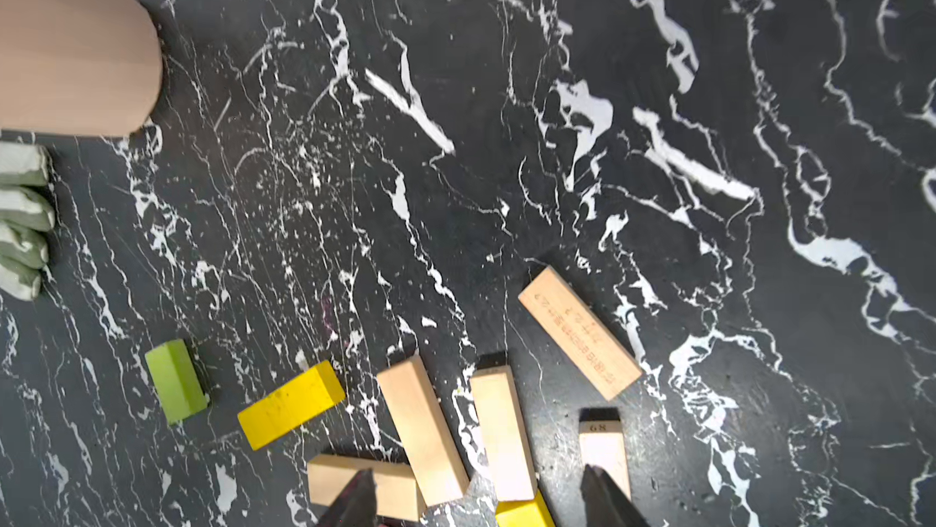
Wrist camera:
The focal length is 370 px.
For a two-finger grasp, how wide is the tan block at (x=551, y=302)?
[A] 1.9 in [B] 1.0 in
B
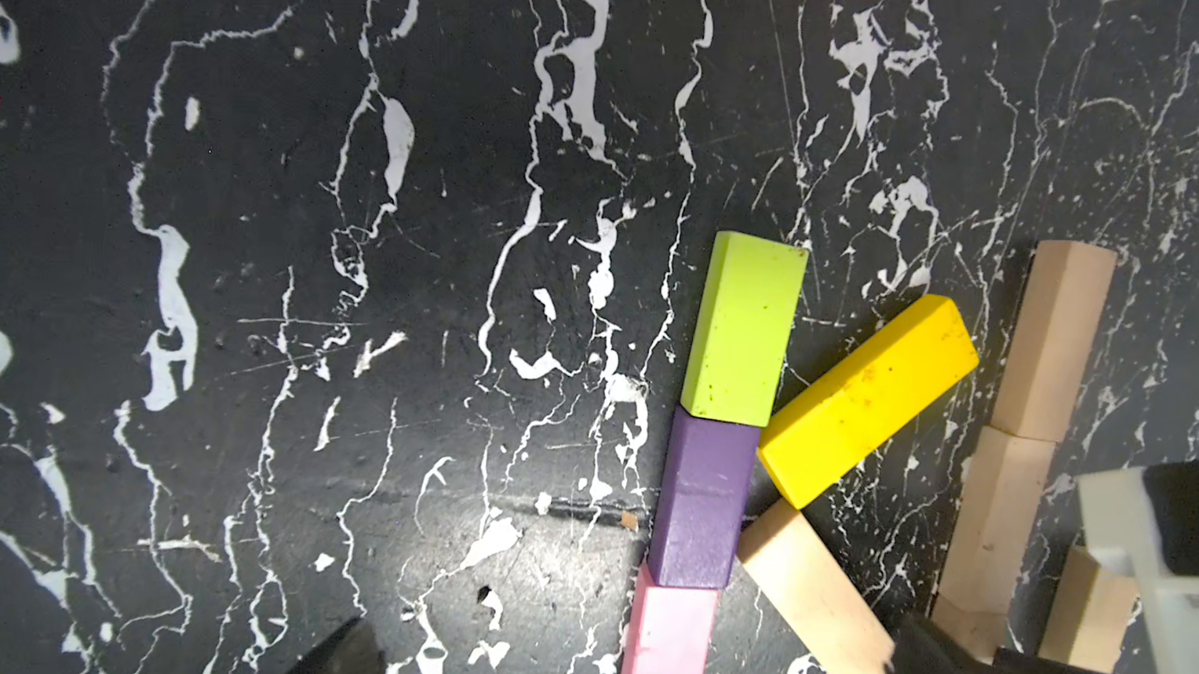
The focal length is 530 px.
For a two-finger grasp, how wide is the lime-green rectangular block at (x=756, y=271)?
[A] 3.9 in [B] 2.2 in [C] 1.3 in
C
